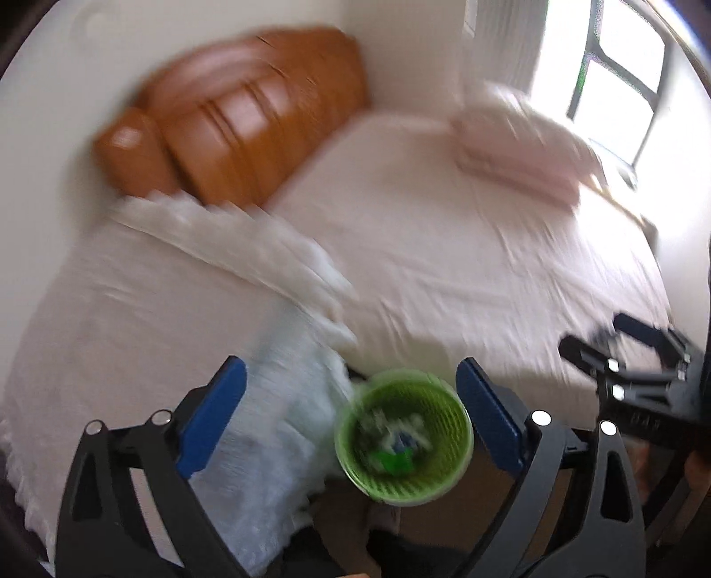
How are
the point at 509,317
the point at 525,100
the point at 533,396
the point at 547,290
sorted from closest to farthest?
the point at 533,396 → the point at 509,317 → the point at 547,290 → the point at 525,100

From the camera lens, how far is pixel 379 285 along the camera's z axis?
692mm

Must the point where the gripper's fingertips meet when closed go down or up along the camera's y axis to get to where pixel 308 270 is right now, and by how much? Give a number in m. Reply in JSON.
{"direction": "up", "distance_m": 0.057}

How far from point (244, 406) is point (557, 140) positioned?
1267 millimetres

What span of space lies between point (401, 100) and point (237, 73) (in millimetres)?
1161

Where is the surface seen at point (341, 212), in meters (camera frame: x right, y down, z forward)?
(-0.032, -0.247, 0.850)

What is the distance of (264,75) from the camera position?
0.66 metres

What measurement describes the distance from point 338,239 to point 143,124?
620 millimetres

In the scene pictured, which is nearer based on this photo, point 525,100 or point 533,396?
point 533,396

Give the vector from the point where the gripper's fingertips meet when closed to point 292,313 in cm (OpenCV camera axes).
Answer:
(-6.6, -0.8, 17.7)

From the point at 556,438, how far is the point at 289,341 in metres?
0.28

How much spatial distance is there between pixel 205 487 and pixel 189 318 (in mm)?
198

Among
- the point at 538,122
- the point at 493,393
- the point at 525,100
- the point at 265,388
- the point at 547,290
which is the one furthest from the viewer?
the point at 525,100

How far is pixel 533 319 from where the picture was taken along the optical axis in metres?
0.63

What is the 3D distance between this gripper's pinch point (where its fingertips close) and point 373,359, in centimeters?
51.1

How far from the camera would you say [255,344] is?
10.75 inches

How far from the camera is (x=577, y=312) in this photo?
639 millimetres

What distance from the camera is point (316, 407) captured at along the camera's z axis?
0.40m

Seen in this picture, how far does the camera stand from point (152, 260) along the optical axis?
1.119 feet

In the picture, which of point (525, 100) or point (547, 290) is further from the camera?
point (525, 100)

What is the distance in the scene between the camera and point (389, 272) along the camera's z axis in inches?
28.12

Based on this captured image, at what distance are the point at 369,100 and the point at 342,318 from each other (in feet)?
4.82

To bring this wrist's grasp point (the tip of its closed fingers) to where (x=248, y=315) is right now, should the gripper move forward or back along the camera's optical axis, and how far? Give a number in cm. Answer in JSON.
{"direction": "forward", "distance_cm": 15.9}

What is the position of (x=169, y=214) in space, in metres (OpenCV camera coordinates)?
(-0.302, -0.127, 0.372)

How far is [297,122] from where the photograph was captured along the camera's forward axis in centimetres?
86.2

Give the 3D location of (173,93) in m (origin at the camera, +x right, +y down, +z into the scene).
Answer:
(-0.433, -0.481, 0.430)
